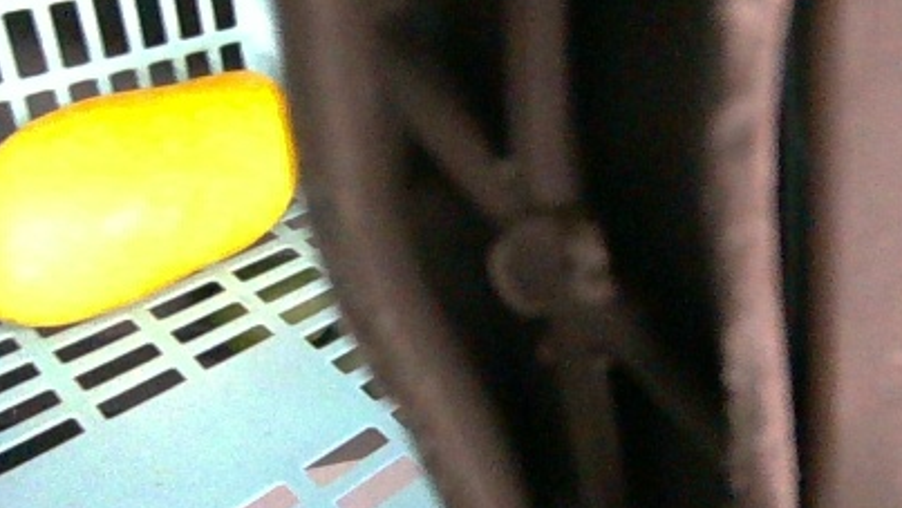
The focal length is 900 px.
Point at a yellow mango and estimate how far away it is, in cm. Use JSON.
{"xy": [126, 191], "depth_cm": 27.2}
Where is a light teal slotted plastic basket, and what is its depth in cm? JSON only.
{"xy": [184, 464], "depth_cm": 23.9}
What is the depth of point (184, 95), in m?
0.297
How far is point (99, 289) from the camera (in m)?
0.271
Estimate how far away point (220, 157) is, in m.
0.293
